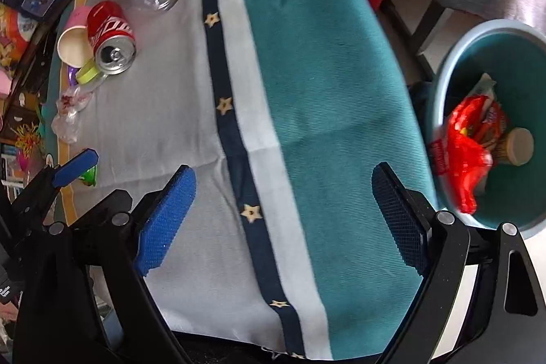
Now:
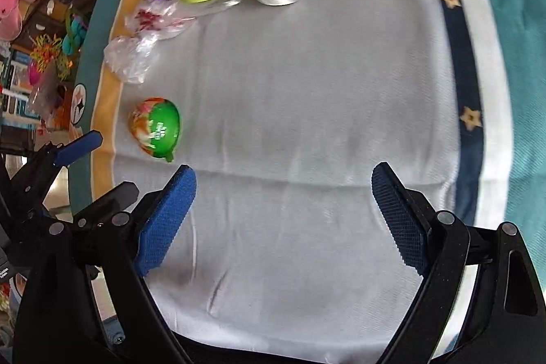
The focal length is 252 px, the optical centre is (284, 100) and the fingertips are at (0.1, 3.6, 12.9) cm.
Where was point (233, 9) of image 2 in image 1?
[106, 80]
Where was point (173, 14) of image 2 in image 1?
[78, 93]
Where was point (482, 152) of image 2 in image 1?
[238, 129]
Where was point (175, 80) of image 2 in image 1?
[90, 134]
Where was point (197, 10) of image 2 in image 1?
[89, 87]
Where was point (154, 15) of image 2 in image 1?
[69, 97]
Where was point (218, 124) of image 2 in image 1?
[108, 156]
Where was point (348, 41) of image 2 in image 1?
[154, 80]
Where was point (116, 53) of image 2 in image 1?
[57, 126]
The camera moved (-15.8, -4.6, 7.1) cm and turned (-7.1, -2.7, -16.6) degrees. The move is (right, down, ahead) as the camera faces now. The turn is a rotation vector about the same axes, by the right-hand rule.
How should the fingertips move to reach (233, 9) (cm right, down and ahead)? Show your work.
Match in image 1: (106, 80)
Lens distortion: too large to triangulate
Estimated depth ≈ 20.7 cm
Right of the camera ≈ -4.5 cm
Down from the camera ≈ -8.0 cm
From the fingertips = (right, down, depth) - fingertips = (-4.5, -8.0, 20.7) - (0.1, 3.6, 12.9) = (-4.6, -11.6, 7.8) cm
If I closed now, would that point be between the fingertips? no
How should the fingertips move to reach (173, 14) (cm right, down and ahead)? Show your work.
Match in image 1: (78, 93)
Lens distortion: too large to triangulate
Estimated depth ≈ 20.0 cm
Right of the camera ≈ -9.9 cm
Down from the camera ≈ -7.7 cm
From the fingertips = (right, down, depth) - fingertips = (-9.9, -7.7, 20.0) - (0.1, 3.6, 12.9) = (-10.0, -11.3, 7.1) cm
If I closed now, would that point be between the fingertips? no
